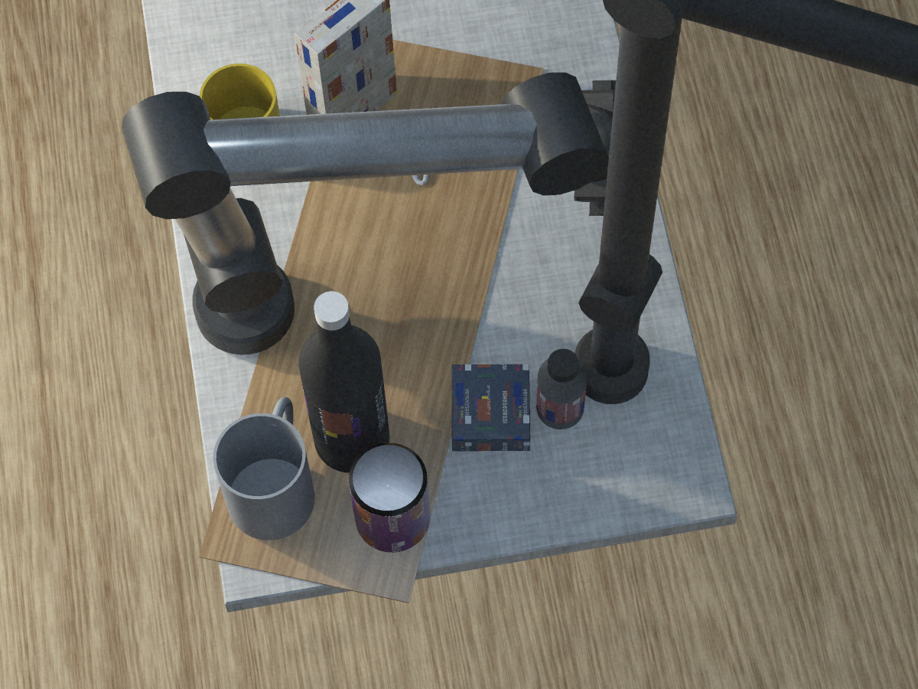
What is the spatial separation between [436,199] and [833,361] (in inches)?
39.58

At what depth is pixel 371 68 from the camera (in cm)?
224.0

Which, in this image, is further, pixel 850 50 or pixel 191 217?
pixel 191 217

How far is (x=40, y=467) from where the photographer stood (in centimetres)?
304.0

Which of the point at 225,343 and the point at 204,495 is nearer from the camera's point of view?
the point at 225,343

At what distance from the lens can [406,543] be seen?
209.0 cm

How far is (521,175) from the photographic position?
2.286 m

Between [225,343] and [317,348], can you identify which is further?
[225,343]

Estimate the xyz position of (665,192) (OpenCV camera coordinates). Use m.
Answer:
(0.306, -0.226, 3.209)

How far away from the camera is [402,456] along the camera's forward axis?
80.05 inches

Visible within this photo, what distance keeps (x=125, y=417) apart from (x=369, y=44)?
1.036 meters

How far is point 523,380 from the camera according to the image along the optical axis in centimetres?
215.1

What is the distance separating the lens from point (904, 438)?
303.9 cm

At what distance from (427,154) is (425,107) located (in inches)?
15.53

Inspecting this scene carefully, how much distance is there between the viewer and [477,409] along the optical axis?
2.139 m

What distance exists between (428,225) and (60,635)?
0.993m

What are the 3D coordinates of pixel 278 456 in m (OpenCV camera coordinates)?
(-0.179, 0.111, 2.141)
